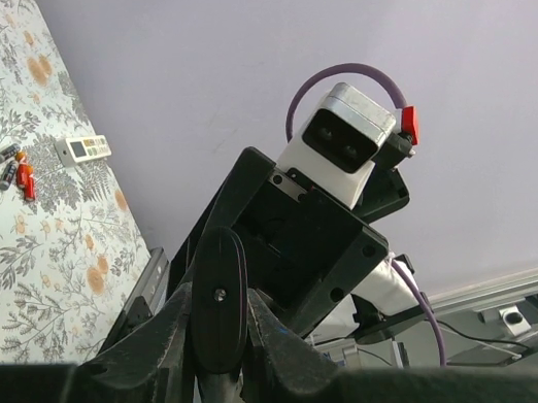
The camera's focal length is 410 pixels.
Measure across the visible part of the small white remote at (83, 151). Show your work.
Real span ≈ 3.8 cm
Opposite edges: (79, 137), (86, 161)
Span in the image = sqrt((86 - 79)^2 + (161 - 137)^2) = 25 px
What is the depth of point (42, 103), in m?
0.55
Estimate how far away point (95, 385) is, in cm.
3.8
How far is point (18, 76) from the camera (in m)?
0.51
